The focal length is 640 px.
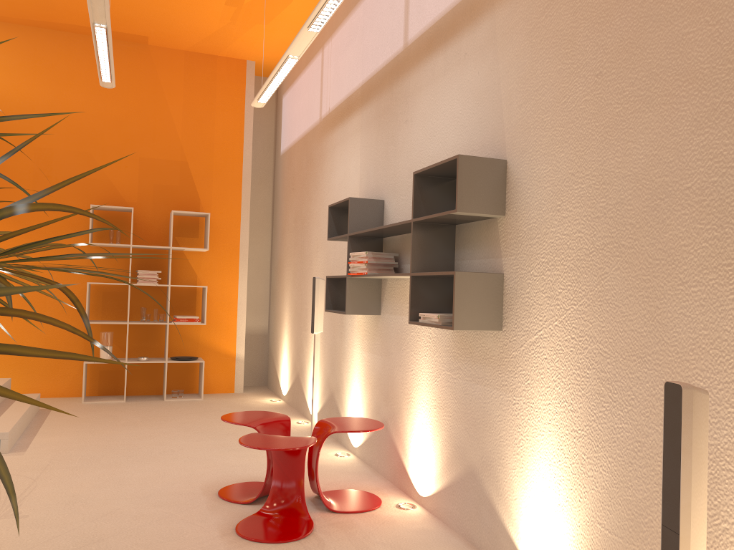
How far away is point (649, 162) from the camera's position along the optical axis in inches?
83.5

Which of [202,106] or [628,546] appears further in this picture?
[202,106]

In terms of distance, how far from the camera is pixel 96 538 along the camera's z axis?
9.91 feet

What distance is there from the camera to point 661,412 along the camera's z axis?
2.03 meters

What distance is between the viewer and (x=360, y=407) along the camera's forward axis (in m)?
4.63

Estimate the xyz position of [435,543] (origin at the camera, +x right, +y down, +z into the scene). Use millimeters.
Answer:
(333, 1309, 3091)

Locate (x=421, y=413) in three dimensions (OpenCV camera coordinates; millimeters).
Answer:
(317, 802, 3675)

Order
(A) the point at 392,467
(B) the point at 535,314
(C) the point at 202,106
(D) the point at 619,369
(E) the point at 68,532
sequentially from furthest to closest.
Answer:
1. (C) the point at 202,106
2. (A) the point at 392,467
3. (E) the point at 68,532
4. (B) the point at 535,314
5. (D) the point at 619,369

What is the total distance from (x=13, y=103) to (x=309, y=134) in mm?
3082

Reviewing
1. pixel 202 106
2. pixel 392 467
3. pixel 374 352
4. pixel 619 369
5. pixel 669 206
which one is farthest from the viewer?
pixel 202 106

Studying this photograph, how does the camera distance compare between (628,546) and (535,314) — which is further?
(535,314)

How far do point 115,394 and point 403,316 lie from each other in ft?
13.8

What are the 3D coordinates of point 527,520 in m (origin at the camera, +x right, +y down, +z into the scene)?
(0.68, 1.03, 2.68)

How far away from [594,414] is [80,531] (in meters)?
2.48

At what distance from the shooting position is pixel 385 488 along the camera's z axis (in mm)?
3942

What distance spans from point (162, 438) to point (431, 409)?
99.4 inches

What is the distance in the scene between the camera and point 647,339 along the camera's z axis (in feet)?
6.89

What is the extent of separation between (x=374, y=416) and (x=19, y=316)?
3461 mm

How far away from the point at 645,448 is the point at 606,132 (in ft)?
3.66

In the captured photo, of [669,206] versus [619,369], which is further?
[619,369]

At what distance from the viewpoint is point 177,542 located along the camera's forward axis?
3008mm

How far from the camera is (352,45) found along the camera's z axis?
5142mm

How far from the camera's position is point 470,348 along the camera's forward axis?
10.4 feet
